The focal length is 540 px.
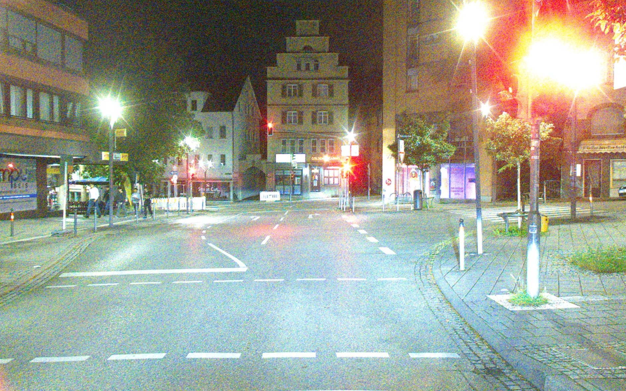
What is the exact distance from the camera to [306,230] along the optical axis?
66.3 ft

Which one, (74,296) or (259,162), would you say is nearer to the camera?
(74,296)

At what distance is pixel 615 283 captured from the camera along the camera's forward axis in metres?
7.99

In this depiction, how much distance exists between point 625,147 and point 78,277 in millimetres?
31053

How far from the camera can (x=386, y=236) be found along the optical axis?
16.9 meters

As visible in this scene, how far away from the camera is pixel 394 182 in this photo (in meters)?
41.4

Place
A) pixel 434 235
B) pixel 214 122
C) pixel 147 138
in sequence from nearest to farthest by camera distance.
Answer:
pixel 434 235
pixel 147 138
pixel 214 122

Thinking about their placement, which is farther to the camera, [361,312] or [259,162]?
[259,162]

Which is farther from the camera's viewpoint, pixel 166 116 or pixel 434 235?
pixel 166 116

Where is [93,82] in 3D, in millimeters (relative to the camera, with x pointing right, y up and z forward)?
(-14510, 7101, 35635)

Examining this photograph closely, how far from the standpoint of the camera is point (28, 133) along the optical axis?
2531cm

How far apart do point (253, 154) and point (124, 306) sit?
56482 mm

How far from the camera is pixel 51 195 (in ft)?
93.1

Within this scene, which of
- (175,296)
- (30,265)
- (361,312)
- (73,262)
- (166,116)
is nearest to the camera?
(361,312)

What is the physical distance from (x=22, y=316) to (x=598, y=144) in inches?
1293

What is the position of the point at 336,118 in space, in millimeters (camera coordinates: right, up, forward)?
(2767, 8458, 62090)

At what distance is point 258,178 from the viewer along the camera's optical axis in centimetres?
7015

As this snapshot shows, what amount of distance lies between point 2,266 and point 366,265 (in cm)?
758

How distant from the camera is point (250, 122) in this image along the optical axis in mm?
67071

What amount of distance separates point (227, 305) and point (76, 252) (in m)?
9.00

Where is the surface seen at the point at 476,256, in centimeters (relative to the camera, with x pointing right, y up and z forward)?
(347, -123, 1137)

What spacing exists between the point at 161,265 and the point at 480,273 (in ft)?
21.1

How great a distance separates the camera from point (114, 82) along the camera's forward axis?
3374cm
